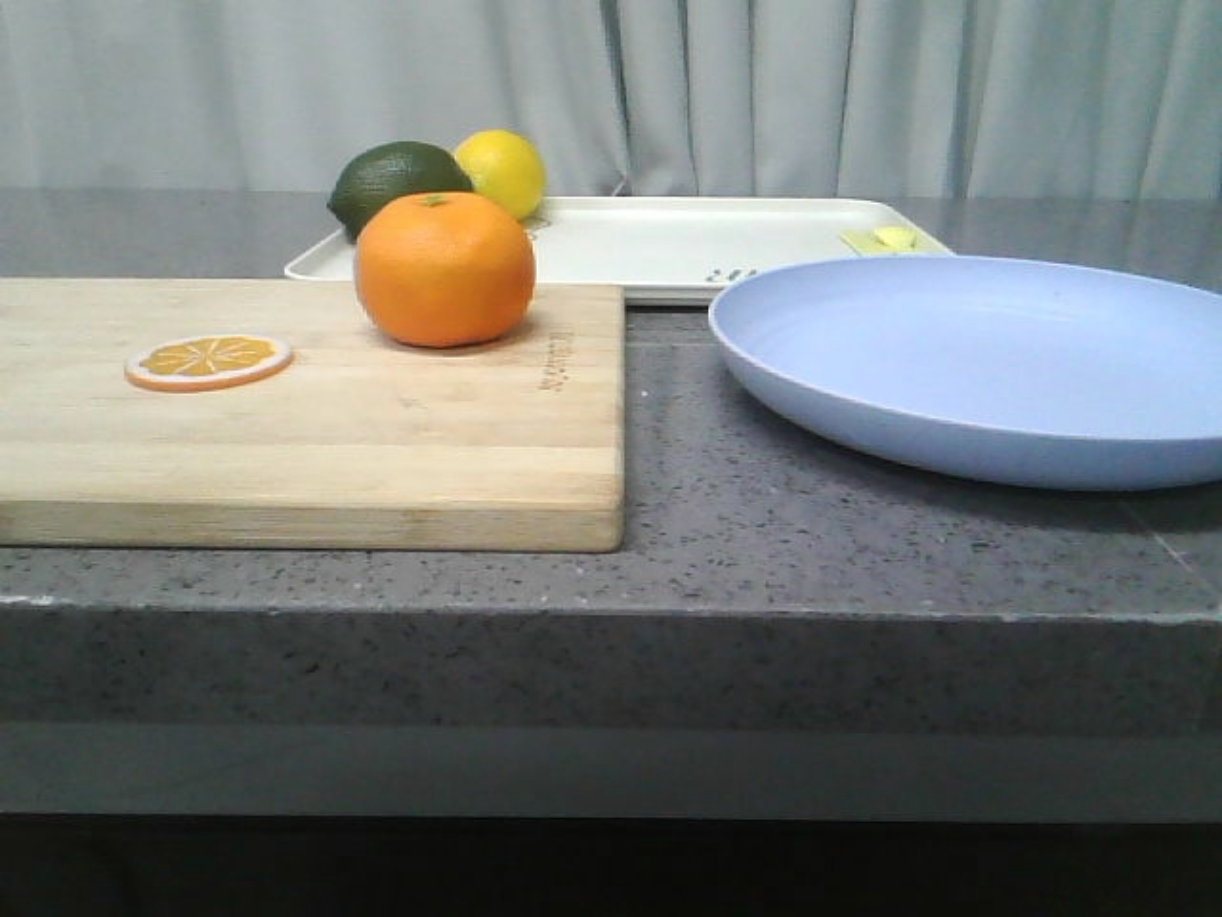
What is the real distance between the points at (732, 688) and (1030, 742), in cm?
10.2
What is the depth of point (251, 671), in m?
0.253
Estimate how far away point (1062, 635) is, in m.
0.244
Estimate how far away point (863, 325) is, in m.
0.446
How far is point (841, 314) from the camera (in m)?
0.449
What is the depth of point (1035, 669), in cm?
24.8
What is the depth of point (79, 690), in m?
0.256
